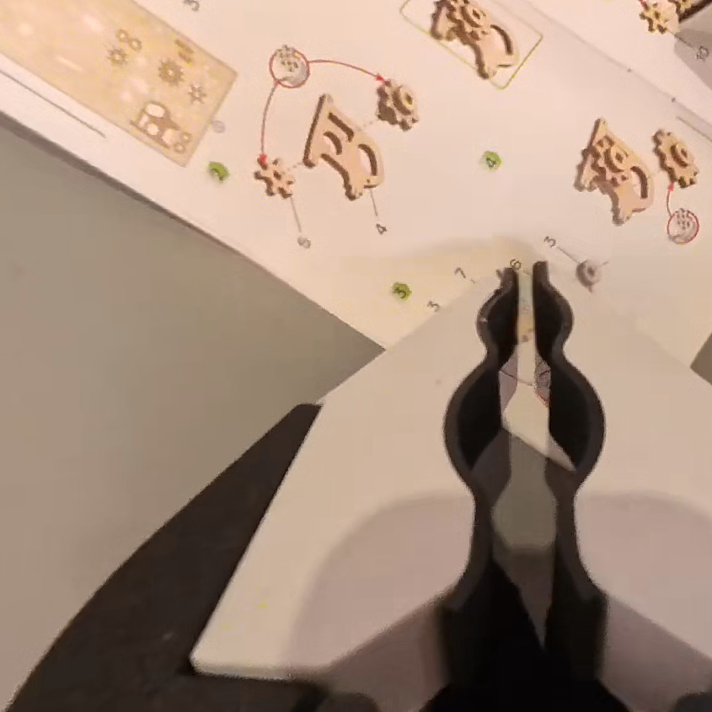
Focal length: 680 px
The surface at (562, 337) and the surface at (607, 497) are 3.9 centimeters apart.
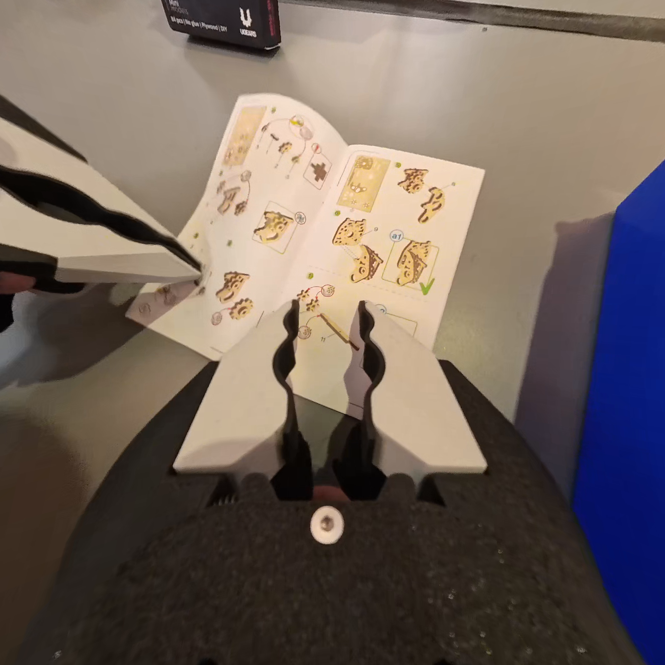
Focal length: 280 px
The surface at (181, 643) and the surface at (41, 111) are 37.8 centimeters apart.
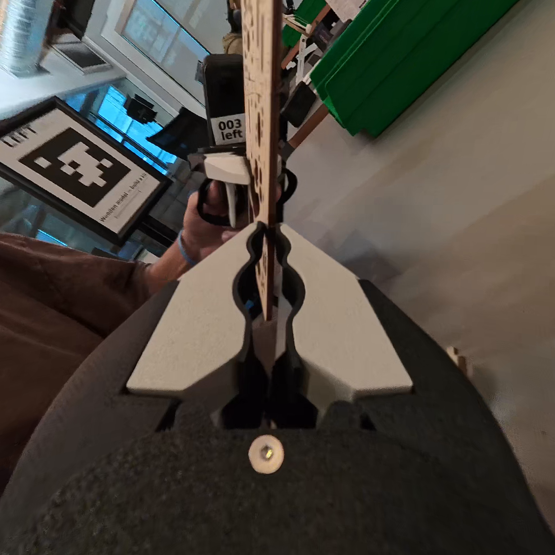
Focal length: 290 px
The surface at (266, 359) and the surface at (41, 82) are 426.2 centimeters apart.
